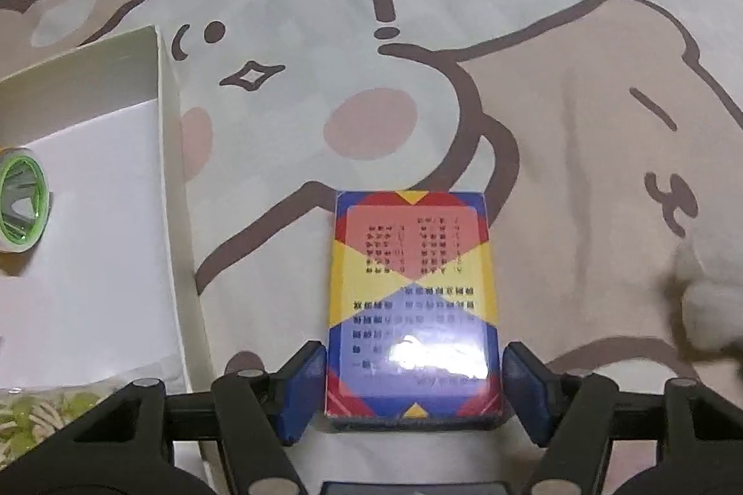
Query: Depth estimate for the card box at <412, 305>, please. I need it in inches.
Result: 6.1 in
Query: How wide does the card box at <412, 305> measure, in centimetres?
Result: 5.5 cm
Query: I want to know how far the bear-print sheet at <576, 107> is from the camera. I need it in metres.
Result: 0.232 m
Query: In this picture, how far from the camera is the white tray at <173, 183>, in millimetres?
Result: 181 mm
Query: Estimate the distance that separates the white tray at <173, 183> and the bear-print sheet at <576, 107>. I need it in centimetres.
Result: 19.8 cm
